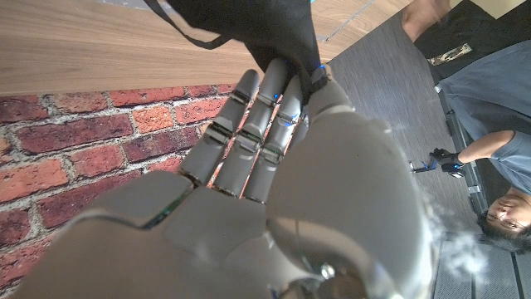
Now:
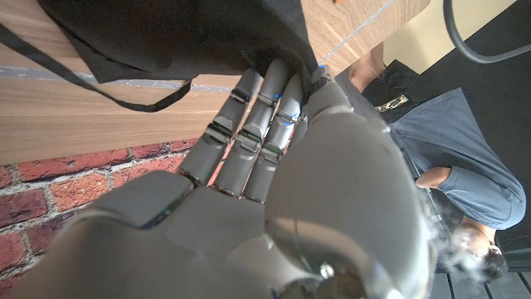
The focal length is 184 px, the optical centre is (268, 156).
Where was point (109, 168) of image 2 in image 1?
[172, 103]
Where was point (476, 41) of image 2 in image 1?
out of view
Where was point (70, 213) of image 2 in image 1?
[147, 135]
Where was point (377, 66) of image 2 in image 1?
[441, 8]
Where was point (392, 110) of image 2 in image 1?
[448, 62]
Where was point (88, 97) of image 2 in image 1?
[165, 29]
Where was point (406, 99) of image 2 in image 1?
[468, 49]
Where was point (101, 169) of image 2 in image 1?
[166, 103]
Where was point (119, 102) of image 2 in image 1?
[186, 36]
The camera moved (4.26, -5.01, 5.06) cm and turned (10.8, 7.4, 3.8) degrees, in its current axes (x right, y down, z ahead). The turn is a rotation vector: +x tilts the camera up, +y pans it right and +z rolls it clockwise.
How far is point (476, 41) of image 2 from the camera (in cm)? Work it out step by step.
Same point in image 1: out of view, so can't triangulate
Depth by eye ≈ 128.5 cm
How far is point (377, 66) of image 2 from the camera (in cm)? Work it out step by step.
Same point in image 1: (441, 8)
Lens distortion: small, but non-square pixels can throw off triangulation
Depth by eye ≈ 102.0 cm
